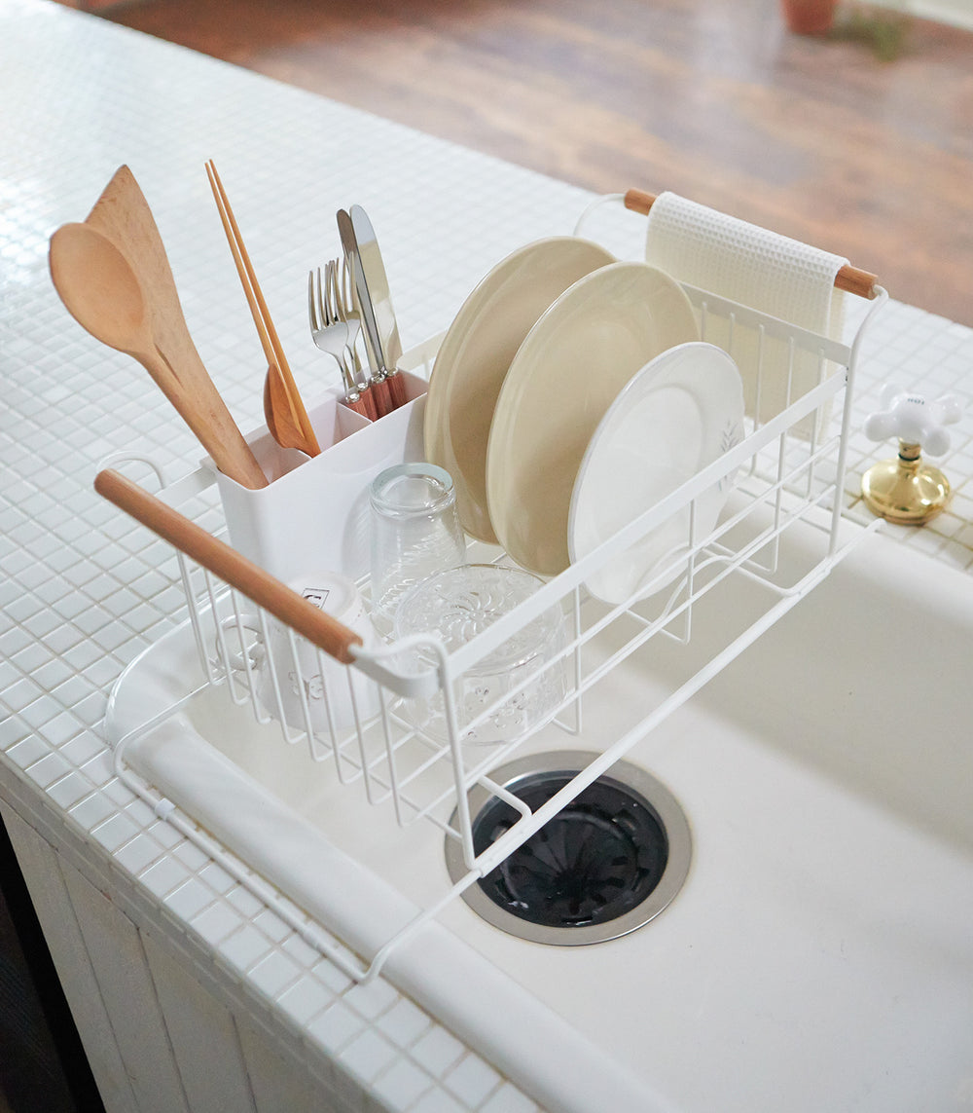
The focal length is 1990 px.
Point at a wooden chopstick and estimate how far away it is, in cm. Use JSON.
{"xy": [257, 302], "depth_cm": 120.9}
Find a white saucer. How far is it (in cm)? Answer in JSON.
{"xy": [655, 464], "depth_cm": 127.4}
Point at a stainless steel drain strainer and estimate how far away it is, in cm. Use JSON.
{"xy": [577, 853], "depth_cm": 139.6}
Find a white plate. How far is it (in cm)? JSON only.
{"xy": [570, 398], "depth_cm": 127.5}
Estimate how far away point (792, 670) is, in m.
1.439
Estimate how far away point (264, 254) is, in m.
1.845
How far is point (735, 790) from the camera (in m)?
1.418
